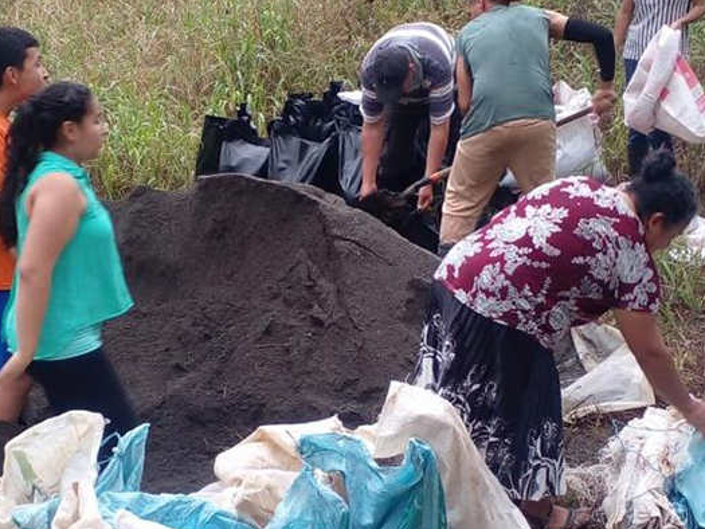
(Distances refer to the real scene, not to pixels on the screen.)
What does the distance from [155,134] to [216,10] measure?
5.79 feet

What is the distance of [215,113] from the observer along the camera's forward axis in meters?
6.57

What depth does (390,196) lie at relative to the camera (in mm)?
5167

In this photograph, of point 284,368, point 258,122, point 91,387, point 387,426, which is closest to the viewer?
point 387,426

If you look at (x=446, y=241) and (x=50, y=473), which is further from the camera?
(x=446, y=241)

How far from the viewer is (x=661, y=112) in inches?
209

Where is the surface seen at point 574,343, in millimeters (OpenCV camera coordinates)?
(839, 297, 4540)

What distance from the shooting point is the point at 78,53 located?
748 centimetres

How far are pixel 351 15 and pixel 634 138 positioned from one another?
245cm

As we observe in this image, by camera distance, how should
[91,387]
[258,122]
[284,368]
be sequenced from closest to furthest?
[91,387] < [284,368] < [258,122]

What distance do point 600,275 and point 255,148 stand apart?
2925 mm

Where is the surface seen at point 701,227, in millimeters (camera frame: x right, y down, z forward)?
(1577, -167, 5418)

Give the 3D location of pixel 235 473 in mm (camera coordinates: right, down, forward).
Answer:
(-279, 498, 2856)

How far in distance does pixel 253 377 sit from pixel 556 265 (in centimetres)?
169

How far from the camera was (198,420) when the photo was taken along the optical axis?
4184 mm

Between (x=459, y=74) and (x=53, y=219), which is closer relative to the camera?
(x=53, y=219)

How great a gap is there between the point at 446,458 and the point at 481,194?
7.75 feet

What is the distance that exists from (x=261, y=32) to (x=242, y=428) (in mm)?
3673

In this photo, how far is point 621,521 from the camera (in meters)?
3.26

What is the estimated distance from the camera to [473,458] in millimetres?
2676

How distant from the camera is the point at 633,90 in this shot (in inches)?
213

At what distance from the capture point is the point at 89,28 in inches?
312

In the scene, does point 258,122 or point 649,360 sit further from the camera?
point 258,122
